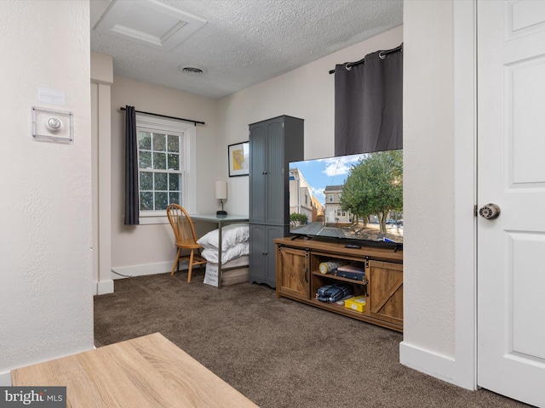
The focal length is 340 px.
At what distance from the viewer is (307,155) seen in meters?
3.82

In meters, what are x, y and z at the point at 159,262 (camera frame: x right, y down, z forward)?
(-1.54, 0.80, 4.64)

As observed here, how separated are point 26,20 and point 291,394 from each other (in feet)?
7.77

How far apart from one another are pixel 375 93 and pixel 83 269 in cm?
271

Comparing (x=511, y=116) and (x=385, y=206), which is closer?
(x=511, y=116)

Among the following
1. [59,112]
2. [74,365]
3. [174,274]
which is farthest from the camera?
[174,274]

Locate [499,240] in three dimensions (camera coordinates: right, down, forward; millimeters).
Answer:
(1104, 176, 1654)

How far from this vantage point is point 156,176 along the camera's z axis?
4.76 m

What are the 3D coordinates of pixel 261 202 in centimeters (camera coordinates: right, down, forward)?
(-13, -1, 389)

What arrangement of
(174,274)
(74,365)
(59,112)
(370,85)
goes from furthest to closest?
(174,274) > (370,85) > (59,112) > (74,365)

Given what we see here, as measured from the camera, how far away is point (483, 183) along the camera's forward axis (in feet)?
5.60

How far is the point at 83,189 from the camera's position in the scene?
1.98m

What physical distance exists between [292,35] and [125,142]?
2421 mm

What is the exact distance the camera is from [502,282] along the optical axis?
5.39 feet

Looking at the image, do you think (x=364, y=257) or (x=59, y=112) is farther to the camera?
(x=364, y=257)

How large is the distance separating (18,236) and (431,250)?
2.22 meters

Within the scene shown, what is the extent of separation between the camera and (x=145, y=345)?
1229 millimetres

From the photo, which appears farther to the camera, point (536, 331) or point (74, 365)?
point (536, 331)

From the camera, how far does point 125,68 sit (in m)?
4.04

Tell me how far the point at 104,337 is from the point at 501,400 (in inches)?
96.1

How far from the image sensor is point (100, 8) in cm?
279

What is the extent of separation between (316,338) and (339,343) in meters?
0.17

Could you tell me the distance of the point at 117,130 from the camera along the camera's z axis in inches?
171
